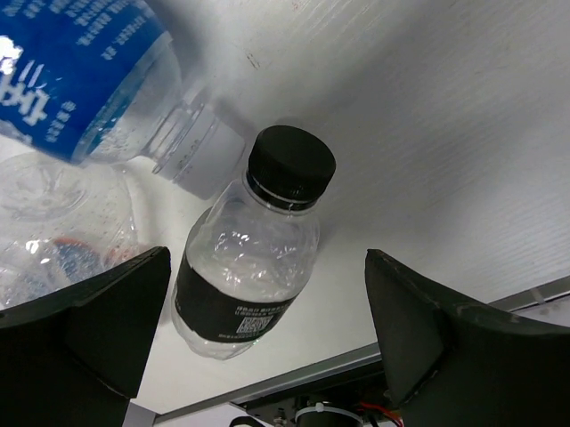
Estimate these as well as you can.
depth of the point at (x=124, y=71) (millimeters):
100
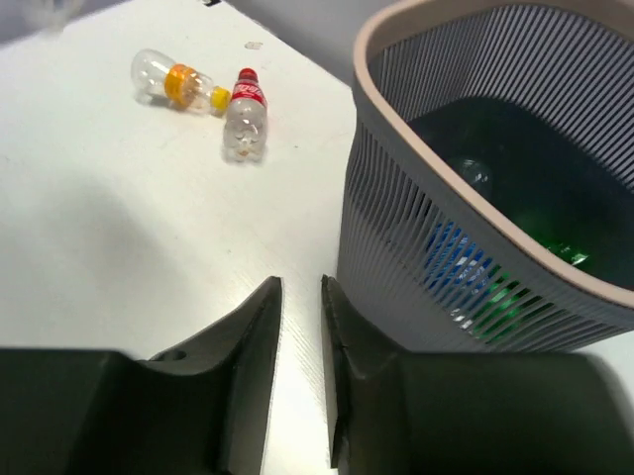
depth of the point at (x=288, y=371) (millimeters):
420
